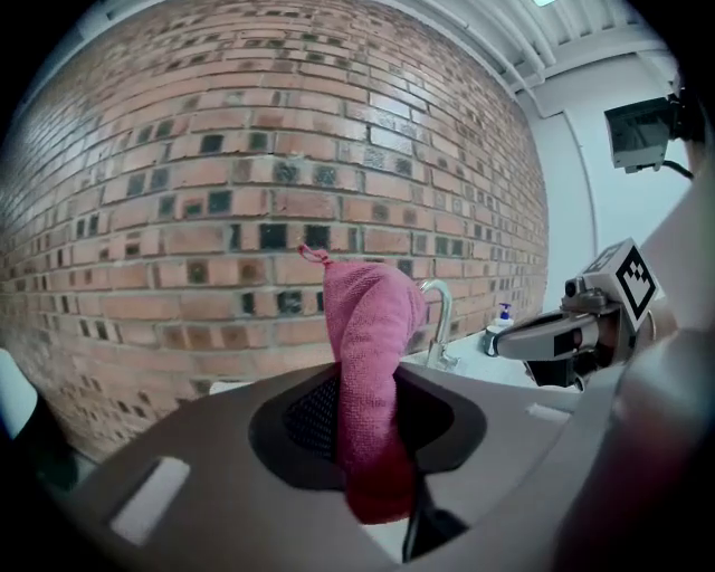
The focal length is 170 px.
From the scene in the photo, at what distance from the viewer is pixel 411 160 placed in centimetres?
34.7

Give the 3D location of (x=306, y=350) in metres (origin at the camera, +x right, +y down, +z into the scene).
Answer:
(-0.109, 0.138, 0.325)

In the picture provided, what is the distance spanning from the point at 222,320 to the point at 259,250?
147 millimetres

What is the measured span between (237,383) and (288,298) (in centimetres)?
21.9

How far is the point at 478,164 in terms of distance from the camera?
0.44m

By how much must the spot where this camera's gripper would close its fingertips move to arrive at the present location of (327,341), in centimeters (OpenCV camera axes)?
(-7.5, 6.9, 22.9)

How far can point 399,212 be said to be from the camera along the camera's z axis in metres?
0.35

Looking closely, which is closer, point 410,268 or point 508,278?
point 410,268

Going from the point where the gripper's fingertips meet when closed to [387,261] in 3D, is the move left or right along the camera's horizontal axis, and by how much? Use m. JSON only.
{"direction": "right", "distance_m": 0.051}

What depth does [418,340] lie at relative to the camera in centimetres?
43.1

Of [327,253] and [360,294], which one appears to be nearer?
[360,294]

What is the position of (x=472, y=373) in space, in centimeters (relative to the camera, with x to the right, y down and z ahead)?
(31.0, 25.1, 38.3)

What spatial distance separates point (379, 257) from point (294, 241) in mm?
172

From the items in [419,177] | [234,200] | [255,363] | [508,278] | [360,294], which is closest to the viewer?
[360,294]

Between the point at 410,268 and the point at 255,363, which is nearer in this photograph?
the point at 255,363

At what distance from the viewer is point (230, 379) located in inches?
10.76

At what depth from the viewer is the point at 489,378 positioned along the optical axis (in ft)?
1.20

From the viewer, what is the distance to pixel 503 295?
0.59 m

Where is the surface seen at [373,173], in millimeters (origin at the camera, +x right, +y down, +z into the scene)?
(29, -231, 318)

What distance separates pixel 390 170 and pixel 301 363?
461 mm

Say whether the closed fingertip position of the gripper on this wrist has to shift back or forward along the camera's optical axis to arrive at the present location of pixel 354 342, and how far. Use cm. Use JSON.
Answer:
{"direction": "back", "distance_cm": 2.3}

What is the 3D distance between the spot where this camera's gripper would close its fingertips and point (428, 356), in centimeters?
34.2

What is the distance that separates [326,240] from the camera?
307mm

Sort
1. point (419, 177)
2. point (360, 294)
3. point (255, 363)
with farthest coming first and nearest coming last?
point (419, 177) > point (255, 363) > point (360, 294)

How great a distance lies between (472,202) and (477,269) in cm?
21.7

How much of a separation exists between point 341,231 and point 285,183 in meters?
0.14

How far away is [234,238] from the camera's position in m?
0.25
